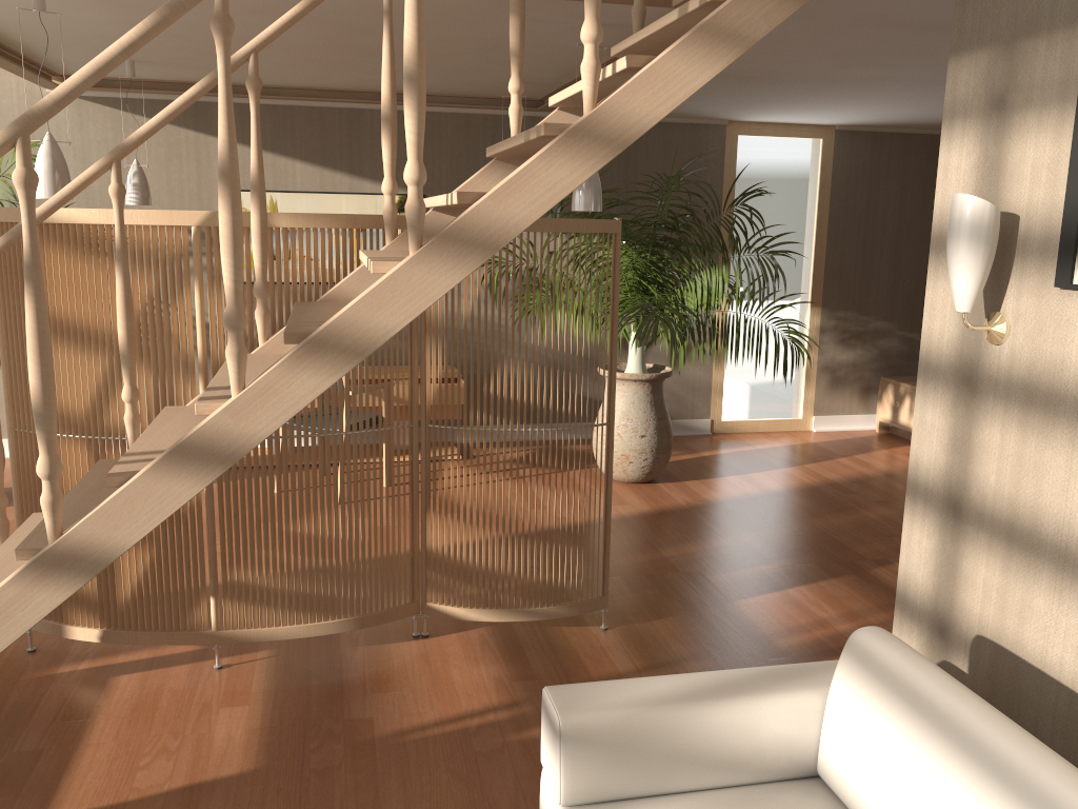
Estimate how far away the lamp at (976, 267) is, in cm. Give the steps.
Opposite edges: (975, 196), (987, 340)
Actual span ≈ 34.1 cm
Apparent span = √((987 - 975)² + (340 - 196)²) = 144 px
Focal length ≈ 930 px
Distance from the camera = focal length × actual span / apparent span = 930 × 34.1 / 144 = 220.2 cm
